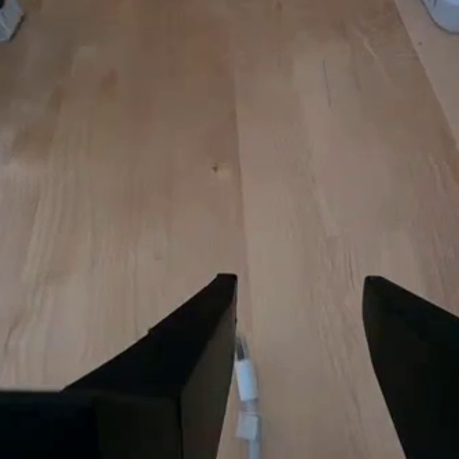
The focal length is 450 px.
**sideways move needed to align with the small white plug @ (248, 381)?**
left: 1.3 cm

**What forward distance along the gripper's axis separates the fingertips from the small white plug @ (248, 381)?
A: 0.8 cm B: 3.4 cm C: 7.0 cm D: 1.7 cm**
C

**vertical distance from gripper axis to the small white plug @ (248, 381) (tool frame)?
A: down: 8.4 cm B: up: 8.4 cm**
A

